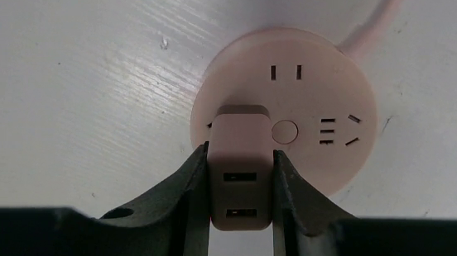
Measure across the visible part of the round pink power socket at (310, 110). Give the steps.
Physical size ~ 9.2 cm
Opposite edges: (206, 72), (375, 134)
Size in the image = sqrt((375 - 206)**2 + (134 - 72)**2) = 180 px
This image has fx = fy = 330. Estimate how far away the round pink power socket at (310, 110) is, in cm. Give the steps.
Depth = focal length * physical size / size in the image = 330 * 9.2 / 180 = 16.9 cm
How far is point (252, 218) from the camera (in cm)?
13.1
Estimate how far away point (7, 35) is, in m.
0.173
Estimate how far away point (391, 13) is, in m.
0.177
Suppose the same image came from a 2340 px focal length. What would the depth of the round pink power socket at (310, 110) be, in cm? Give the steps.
Depth = focal length * physical size / size in the image = 2340 * 9.2 / 180 = 119.6 cm
